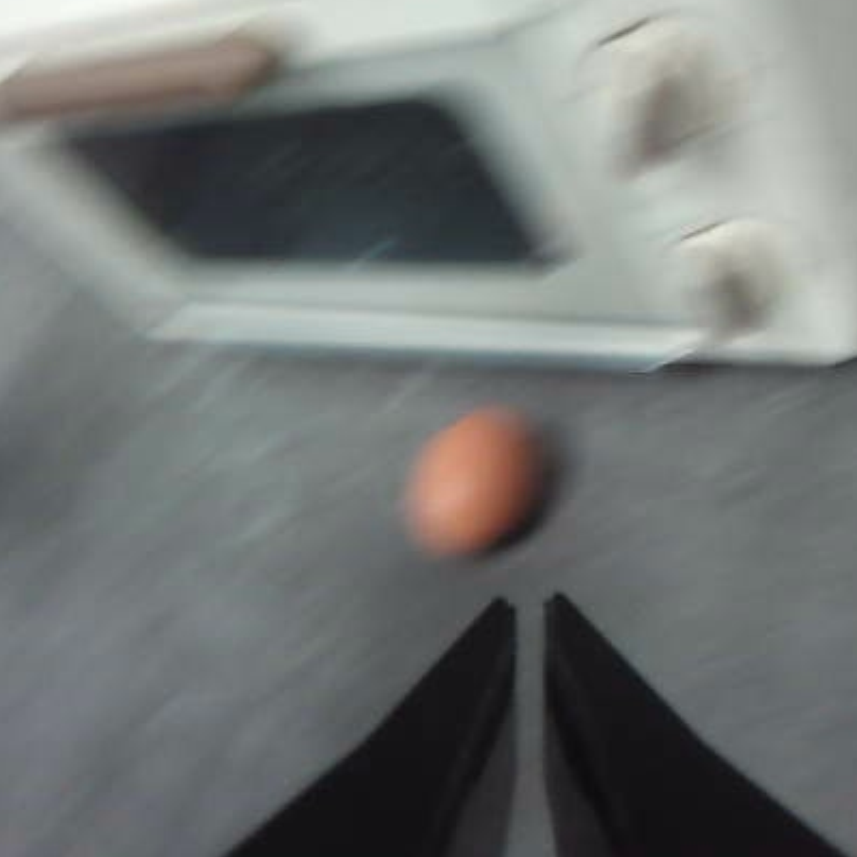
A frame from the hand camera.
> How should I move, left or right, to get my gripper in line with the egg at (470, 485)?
Left
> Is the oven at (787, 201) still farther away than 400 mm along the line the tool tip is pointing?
Nope
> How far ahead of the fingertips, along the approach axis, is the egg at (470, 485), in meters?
Roughly 0.217 m
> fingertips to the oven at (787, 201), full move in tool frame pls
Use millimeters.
Right 76 mm, up 22 mm, forward 180 mm
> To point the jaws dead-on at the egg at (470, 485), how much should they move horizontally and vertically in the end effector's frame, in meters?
Left 0.021 m, down 0.089 m
